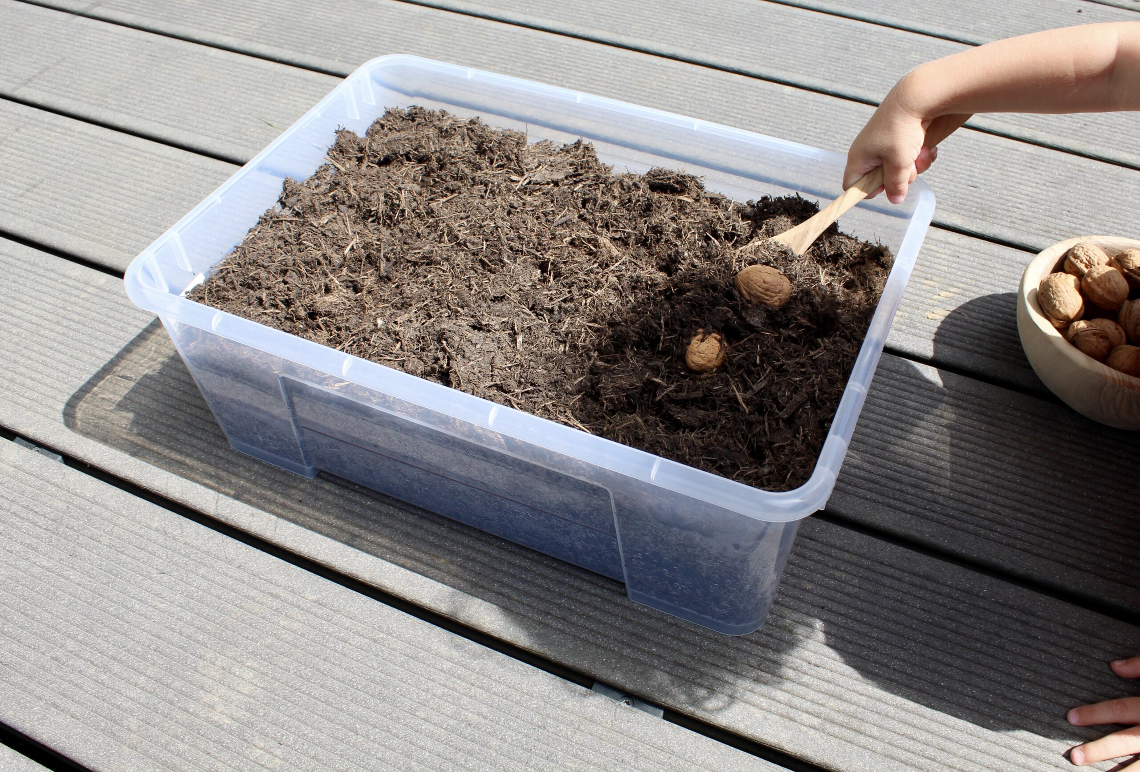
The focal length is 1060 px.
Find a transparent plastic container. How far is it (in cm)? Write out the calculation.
Position in the image: (496, 443)
Endpoints: (143, 255), (844, 454)
Size in pixels = √((844 − 143)² + (454 − 255)²) = 729 px
Actual size ≈ 51.0 cm
Depth = focal length × actual size / size in pixels = 1060 × 51.0 / 729 = 74.2 cm
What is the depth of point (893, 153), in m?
0.760
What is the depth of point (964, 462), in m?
0.837
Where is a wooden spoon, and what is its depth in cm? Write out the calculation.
Position in the image: (858, 192)
Endpoints: (744, 247), (966, 113)
Size in pixels = √((966 − 744)² + (247 − 113)²) = 259 px
Actual size ≈ 19.4 cm
Depth = focal length × actual size / size in pixels = 1060 × 19.4 / 259 = 79.4 cm
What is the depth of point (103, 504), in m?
0.807
